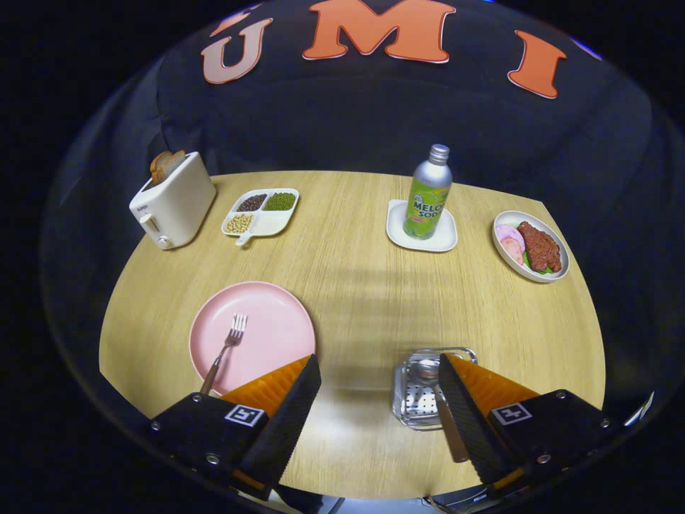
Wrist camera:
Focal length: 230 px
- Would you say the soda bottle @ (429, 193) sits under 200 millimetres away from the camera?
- No.
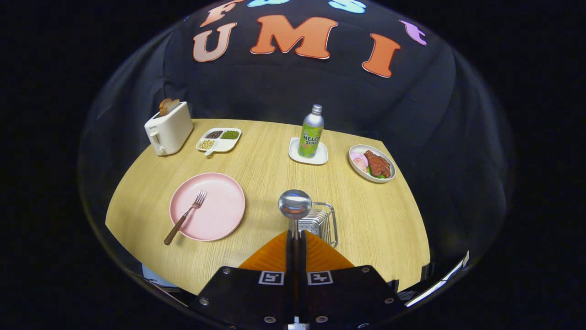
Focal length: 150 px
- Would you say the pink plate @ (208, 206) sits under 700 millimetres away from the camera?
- Yes.
